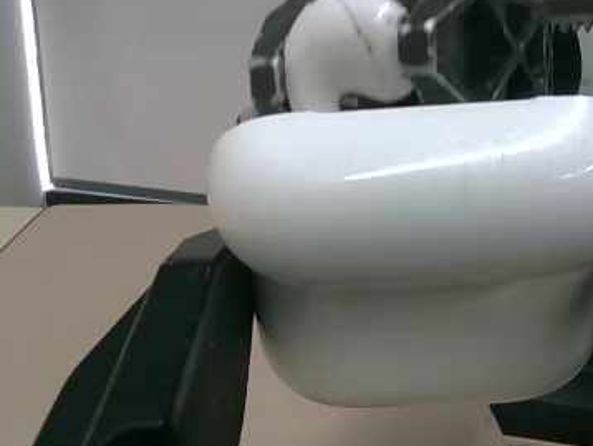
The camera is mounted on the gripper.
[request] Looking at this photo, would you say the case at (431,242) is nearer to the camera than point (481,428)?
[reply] Yep.
